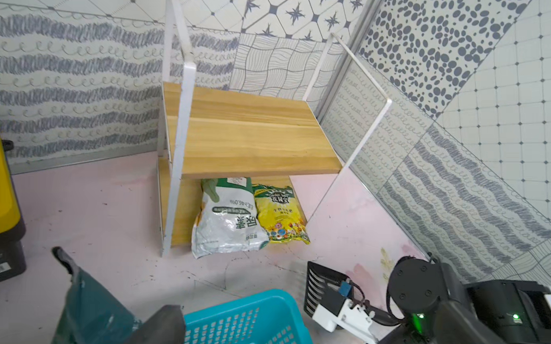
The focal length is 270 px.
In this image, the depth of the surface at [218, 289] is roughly 50 centimeters.
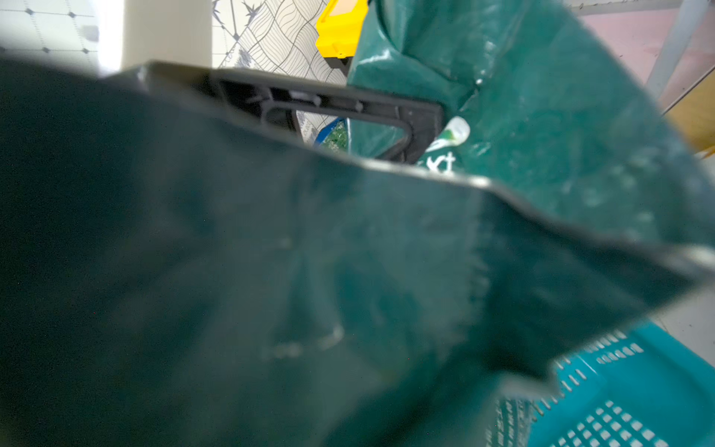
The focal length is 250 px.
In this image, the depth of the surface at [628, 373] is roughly 21 centimeters.
